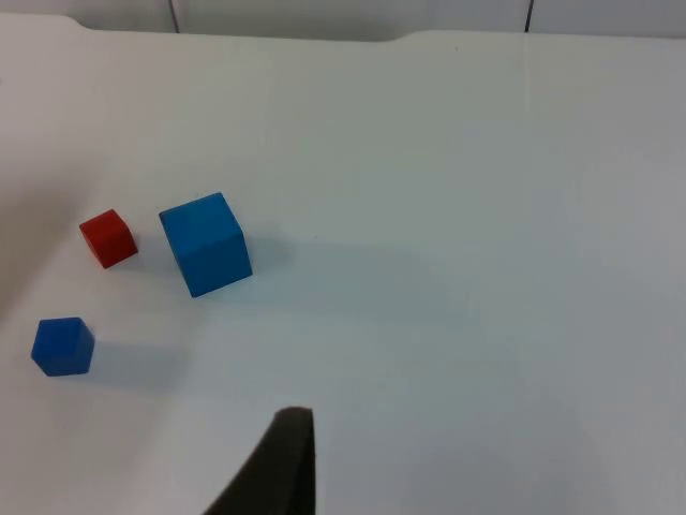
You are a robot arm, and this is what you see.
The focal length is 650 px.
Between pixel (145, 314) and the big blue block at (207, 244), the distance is 8 centimetres.
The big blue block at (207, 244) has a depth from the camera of 46 centimetres.
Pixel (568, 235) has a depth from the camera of 52 centimetres.
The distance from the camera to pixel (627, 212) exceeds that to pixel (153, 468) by 13 centimetres.
